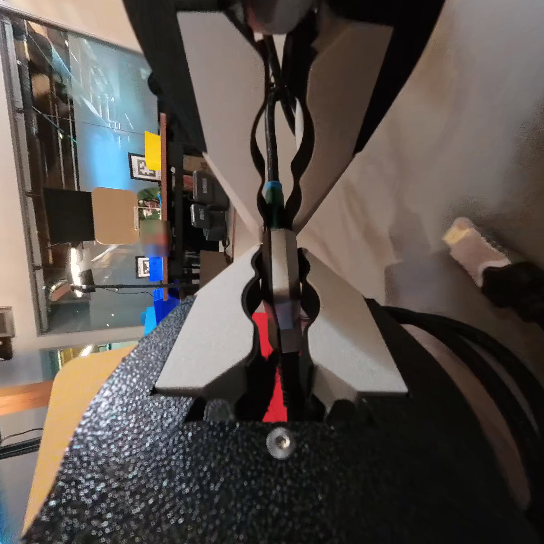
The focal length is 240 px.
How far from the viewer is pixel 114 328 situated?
3775 millimetres

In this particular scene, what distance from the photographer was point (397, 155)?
17.5 cm

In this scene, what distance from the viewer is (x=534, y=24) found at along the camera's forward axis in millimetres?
108

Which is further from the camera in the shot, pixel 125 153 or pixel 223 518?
pixel 125 153

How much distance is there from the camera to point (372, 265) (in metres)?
0.196

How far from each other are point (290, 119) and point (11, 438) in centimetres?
527.2

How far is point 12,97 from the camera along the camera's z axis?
9.316ft

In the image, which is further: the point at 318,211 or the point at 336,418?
the point at 318,211

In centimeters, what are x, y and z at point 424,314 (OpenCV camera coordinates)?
(8.8, 2.4, 13.7)

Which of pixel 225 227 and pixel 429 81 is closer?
pixel 429 81

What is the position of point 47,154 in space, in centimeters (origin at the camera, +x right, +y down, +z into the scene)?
(-274.3, -145.2, 307.8)

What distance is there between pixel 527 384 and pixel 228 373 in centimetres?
13.3

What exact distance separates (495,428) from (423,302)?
7.1cm

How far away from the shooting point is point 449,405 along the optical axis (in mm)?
58

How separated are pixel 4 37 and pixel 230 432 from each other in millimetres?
4667

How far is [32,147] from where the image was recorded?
9.875 ft

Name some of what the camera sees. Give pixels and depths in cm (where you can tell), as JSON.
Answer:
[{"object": "beige table", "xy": [459, 141], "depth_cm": 13.7}, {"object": "green cable plug", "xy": [274, 203]}, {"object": "white HDMI plug", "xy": [472, 254], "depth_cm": 12.6}, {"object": "slim silver switch", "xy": [282, 285], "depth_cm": 10.9}]

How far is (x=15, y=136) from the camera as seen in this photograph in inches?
113.66
